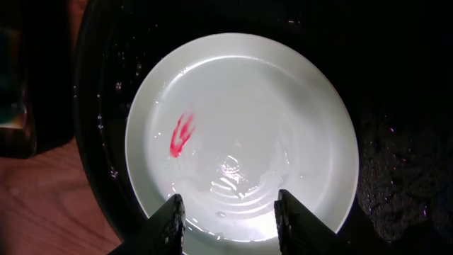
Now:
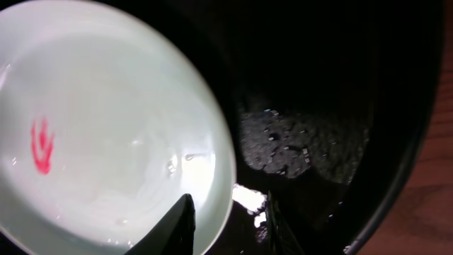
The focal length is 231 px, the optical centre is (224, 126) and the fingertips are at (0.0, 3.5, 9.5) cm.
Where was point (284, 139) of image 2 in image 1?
[406, 186]
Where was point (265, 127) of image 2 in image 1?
[389, 170]
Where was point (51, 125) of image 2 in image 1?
[195, 120]
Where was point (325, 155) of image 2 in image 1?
[448, 213]
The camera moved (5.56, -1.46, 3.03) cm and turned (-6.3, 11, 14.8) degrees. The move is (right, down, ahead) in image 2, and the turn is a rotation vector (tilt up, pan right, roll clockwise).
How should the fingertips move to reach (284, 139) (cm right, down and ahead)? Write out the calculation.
Match in image 1: (406, 186)
Lens distortion: small
With the camera's turn undone = (406, 186) rotated by (6.3, -11, -14.8) degrees = (346, 118)
Disparity in x = 346 - 284 = 62 px
Pixels from centre = 346 - 224 = 122 px
Depth = (focal length * move right - pixels from centre * move ahead) / disparity = (231 * 5.56 - 122 * 3.03) / 62 = (1284.36 - 369.66) / 62 = 914.7 / 62 = 14.8 cm
Right of the camera = (x - centre x) * depth / focal length = (284 - 224) * 14.8 / 231 = 3.8 cm
Down from the camera = (y - centre y) * depth / focal length = (139 - 126) * 14.8 / 231 = 0.8 cm
Offset = (right, down, depth) - fingertips = (3.8, 0.8, 14.8) - (0.0, 3.5, 9.5) = (3.8, -2.7, 5.3) cm
Between the fingers? no
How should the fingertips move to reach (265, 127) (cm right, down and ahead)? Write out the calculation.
Match in image 1: (389, 170)
Lens distortion: small
With the camera's turn undone = (389, 170) rotated by (6.3, -11, -14.8) degrees = (331, 108)
Disparity in x = 331 - 265 = 66 px
Pixels from centre = 331 - 224 = 107 px
Depth = (focal length * move right - pixels from centre * move ahead) / disparity = (231 * 5.56 - 107 * 3.03) / 66 = (1284.36 - 324.21) / 66 = 960.15 / 66 = 14.5 cm
Right of the camera = (x - centre x) * depth / focal length = (265 - 224) * 14.5 / 231 = 2.6 cm
Down from the camera = (y - centre y) * depth / focal length = (127 - 126) * 14.5 / 231 = 0.1 cm
Offset = (right, down, depth) - fingertips = (2.6, 0.1, 14.5) - (0.0, 3.5, 9.5) = (2.6, -3.4, 5.0) cm
Between the fingers? no
